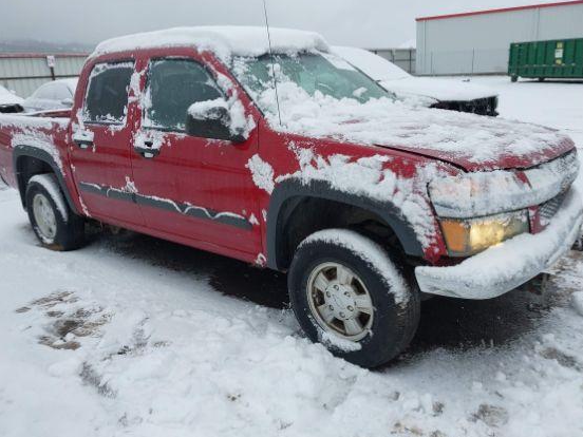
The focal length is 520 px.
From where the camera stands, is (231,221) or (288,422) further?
(231,221)

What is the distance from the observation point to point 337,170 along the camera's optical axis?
2774 mm

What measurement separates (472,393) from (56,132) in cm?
399

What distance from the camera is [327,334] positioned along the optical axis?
10.0 ft

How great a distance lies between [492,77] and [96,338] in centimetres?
3032

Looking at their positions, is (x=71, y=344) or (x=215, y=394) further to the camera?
(x=71, y=344)

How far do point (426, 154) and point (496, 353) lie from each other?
1333mm

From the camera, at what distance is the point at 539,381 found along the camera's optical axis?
276cm

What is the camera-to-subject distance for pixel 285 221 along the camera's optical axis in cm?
317

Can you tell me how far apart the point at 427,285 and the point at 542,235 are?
745 millimetres

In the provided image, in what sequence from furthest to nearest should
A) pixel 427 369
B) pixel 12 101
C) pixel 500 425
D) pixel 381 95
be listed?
pixel 12 101, pixel 381 95, pixel 427 369, pixel 500 425

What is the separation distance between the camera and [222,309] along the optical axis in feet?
12.3

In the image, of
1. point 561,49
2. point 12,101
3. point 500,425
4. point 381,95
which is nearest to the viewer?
point 500,425

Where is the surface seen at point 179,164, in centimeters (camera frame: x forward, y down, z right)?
(355, -37, -77)

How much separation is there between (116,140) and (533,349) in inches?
127

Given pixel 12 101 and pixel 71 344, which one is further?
pixel 12 101

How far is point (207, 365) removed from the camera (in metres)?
2.98

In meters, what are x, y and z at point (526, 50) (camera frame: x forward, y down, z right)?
(23.66, -7.58, 10.58)

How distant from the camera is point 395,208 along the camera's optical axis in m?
2.57

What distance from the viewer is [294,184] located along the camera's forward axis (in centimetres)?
296

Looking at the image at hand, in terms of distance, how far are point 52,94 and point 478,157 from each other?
11212 millimetres

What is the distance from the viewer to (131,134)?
388 centimetres

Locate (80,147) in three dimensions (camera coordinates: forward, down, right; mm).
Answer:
(4408, -604, -1787)
